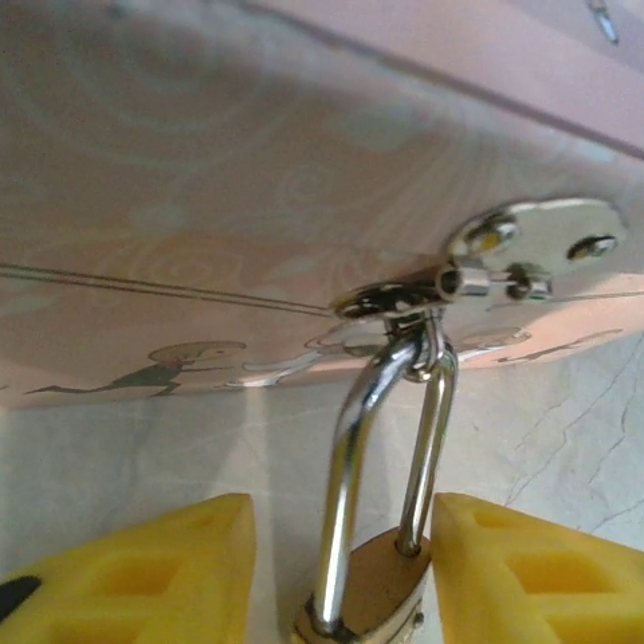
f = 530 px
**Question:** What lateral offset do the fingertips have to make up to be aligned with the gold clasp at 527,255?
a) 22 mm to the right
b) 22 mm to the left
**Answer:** a)

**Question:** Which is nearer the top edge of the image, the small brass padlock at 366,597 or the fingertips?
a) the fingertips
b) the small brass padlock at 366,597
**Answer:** a)

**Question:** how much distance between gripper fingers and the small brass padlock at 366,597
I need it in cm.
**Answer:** 1.3 cm.

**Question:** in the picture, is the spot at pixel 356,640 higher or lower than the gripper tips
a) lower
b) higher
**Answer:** a)

